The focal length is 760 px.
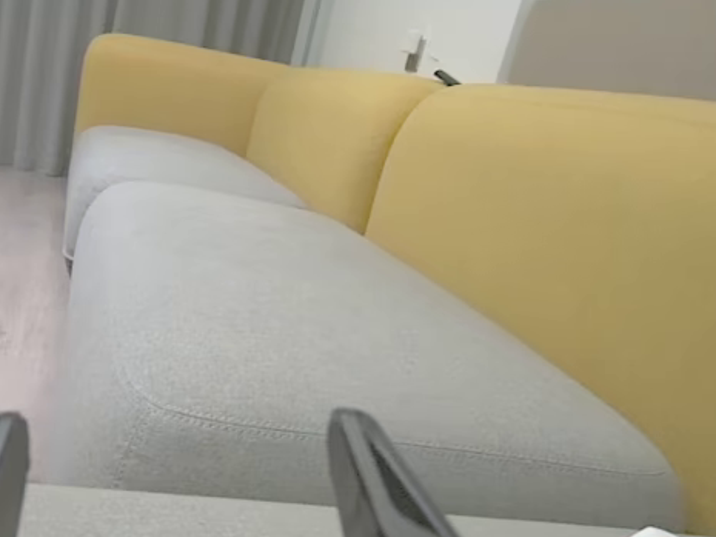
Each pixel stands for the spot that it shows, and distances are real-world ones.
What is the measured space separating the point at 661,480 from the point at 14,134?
126.99 inches

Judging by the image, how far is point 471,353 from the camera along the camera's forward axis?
845mm

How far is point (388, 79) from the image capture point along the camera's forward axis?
1.868 meters

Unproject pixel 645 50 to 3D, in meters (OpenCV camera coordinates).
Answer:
(0.491, -0.377, 1.541)

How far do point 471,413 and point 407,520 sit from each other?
62.8cm

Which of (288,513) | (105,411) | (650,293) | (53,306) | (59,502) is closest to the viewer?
(59,502)

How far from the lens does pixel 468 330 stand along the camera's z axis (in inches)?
37.34

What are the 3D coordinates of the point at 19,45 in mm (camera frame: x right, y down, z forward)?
(-1469, -998, 3217)

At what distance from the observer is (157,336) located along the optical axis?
679 mm

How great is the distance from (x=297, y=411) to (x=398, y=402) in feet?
0.326

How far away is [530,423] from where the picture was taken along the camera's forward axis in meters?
0.717

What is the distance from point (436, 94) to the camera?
5.420 feet

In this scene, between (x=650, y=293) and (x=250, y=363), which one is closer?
(x=250, y=363)

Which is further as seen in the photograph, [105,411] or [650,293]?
[650,293]

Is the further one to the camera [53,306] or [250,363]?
[53,306]

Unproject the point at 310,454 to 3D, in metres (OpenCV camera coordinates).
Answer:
(-0.037, 0.149, 0.603)

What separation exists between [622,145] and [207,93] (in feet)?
6.498

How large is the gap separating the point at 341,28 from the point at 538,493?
8.751 ft

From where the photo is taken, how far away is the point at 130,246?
0.989 meters

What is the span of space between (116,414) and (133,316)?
17.0 cm

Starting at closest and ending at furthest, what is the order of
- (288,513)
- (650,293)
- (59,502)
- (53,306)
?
1. (59,502)
2. (288,513)
3. (650,293)
4. (53,306)

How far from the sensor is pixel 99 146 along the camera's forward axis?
2.148m

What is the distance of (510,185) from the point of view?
1.246m
